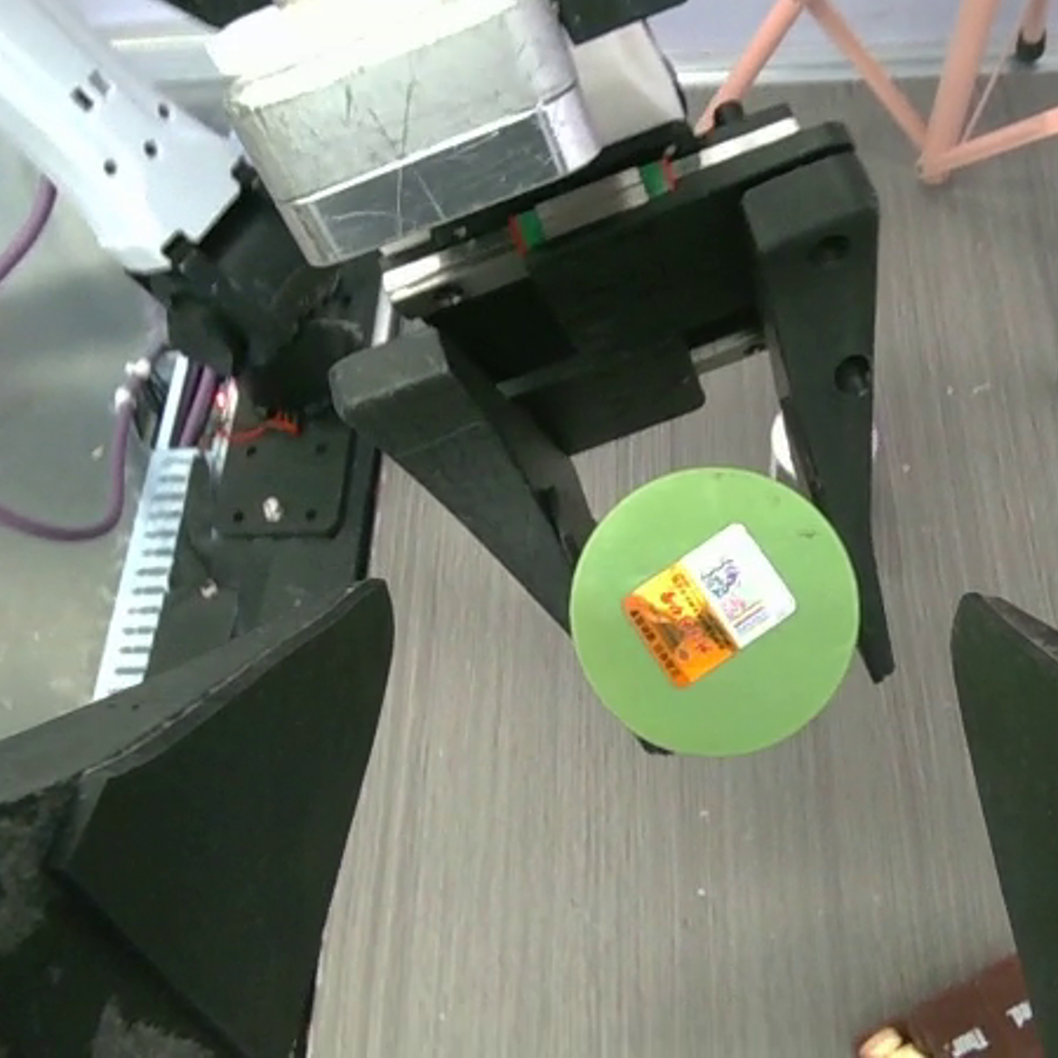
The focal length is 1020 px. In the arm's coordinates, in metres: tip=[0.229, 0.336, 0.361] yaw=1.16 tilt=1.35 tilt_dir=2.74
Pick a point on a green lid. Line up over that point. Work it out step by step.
Green lid: at (715, 586)
Where the gripper would land: (666, 662)
Gap right in the picture ~ 0.009 m
Gap up in the picture ~ 0.013 m
Picture right, in the arm's axes = (cos(yaw), sin(yaw)) = (cos(1.16), sin(1.16)) = (0.399, 0.917)
Picture up, in the arm's axes = (-sin(yaw), cos(yaw)) = (-0.917, 0.399)
Move = gap right * picture right + gap up * picture up = 0.009 * (0.399, 0.917) + 0.013 * (-0.917, 0.399) = (-0.008, 0.013) m
Goal = tip + move = (0.229, 0.336) + (-0.008, 0.013) = (0.221, 0.349) m
Distance to move = sqrt((-0.008)**2 + 0.013**2) = 0.015 m
Lined up already (within 0.02 m)? 0.015 < 0.02, so yes
